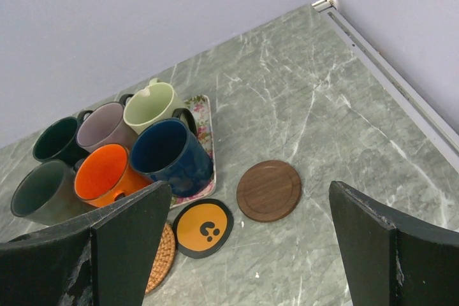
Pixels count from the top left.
<question>the dark brown coaster at (x=269, y=191) broader than 18cm</question>
<answer>no</answer>
